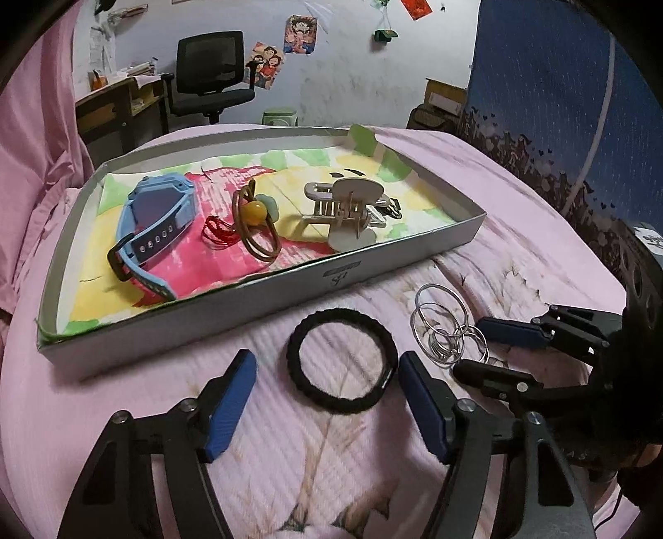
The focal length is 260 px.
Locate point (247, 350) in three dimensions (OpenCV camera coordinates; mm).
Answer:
(-34, 26, 104)

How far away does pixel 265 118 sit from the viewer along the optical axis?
58.16 inches

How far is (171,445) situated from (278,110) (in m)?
2.014

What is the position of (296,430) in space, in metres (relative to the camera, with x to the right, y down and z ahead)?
(-0.012, 0.055, 0.088)

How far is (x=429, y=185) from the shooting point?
0.838 ft

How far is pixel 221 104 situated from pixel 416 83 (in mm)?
1961

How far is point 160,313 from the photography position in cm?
8.4

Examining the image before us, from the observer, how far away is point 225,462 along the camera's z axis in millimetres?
73

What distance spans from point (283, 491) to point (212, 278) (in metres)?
0.114

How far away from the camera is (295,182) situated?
235 mm

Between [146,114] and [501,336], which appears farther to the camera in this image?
[146,114]

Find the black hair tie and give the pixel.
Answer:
(342,361)

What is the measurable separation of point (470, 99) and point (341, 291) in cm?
149.0

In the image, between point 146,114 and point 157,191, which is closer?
point 157,191

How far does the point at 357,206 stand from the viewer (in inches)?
6.20

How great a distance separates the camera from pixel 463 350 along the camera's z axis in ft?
0.458

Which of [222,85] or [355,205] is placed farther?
[222,85]

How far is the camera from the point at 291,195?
0.215 meters
